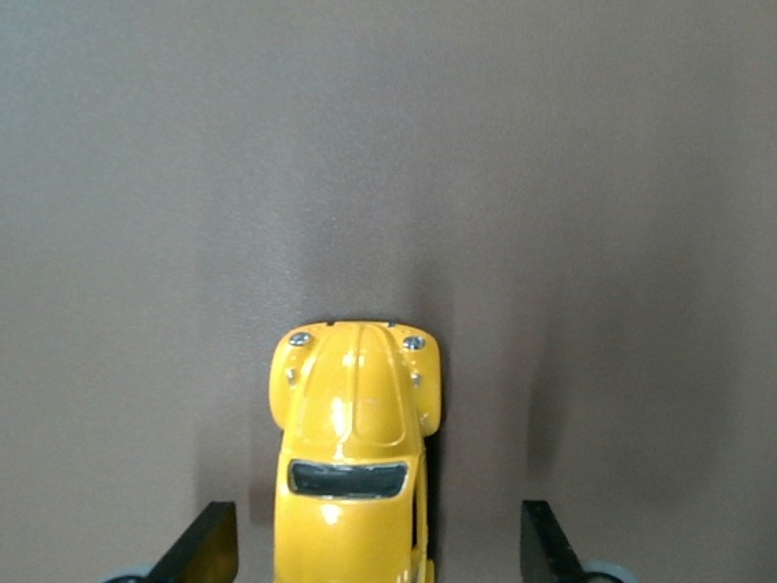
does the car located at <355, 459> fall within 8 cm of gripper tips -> Yes
